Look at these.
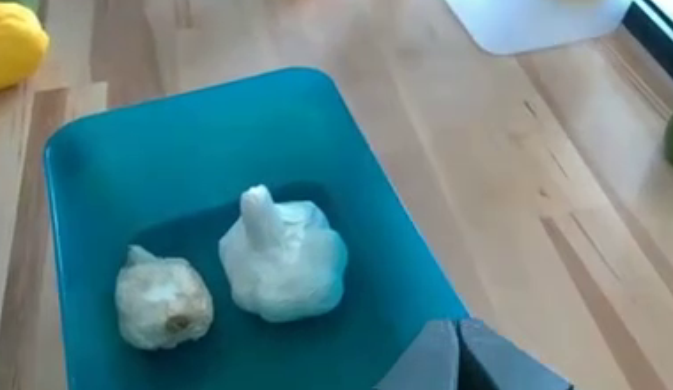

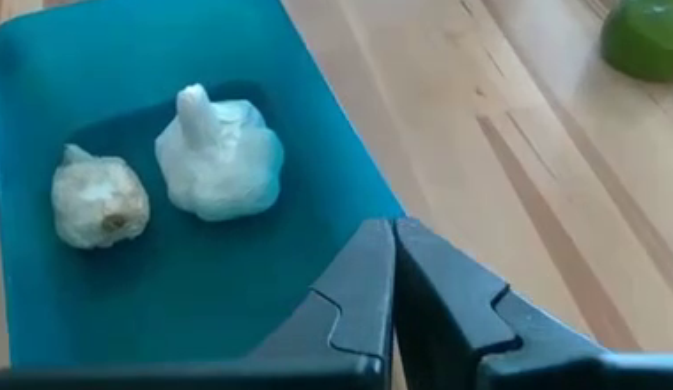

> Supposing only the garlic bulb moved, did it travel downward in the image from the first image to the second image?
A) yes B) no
B) no
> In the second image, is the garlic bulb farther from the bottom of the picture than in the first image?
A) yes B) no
A) yes
